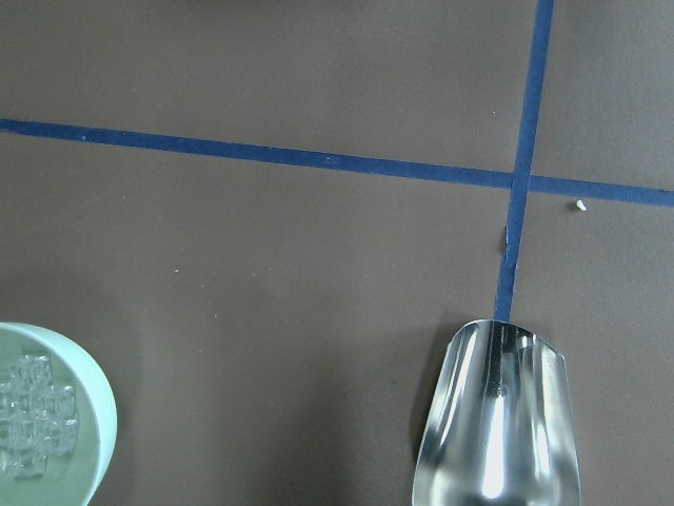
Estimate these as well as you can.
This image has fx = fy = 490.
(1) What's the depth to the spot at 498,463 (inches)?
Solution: 11.8 in
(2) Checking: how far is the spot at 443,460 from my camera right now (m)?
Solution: 0.305 m
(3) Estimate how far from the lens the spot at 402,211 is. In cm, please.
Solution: 31.5 cm
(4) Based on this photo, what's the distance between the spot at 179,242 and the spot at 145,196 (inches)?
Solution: 1.5 in
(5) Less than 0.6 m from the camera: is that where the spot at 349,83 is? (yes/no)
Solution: Yes
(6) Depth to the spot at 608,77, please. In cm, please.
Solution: 30.3 cm
